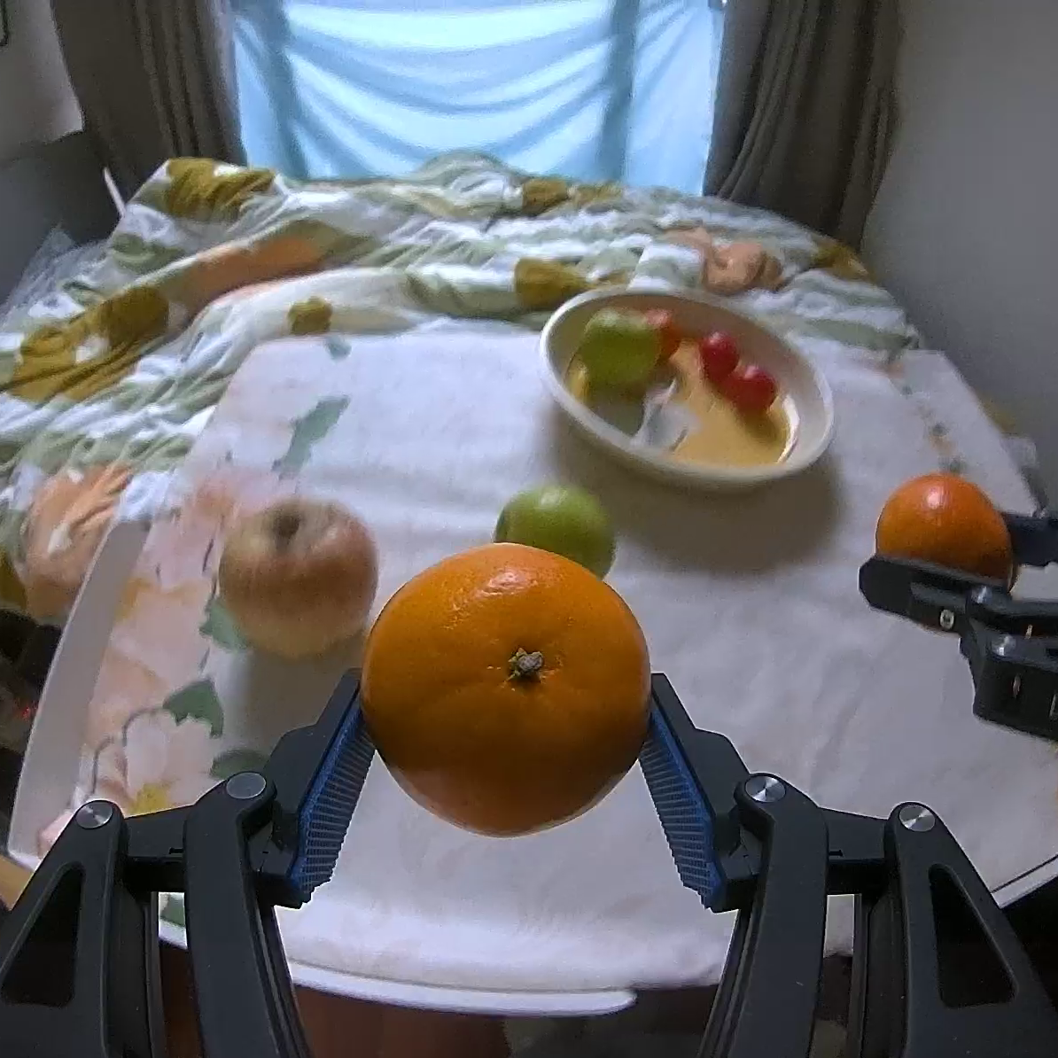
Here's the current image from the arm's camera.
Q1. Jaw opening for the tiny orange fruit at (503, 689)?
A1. 0.052 meters

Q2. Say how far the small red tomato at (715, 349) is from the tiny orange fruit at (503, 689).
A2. 0.336 meters

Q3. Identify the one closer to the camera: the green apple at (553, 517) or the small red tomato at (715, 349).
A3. the green apple

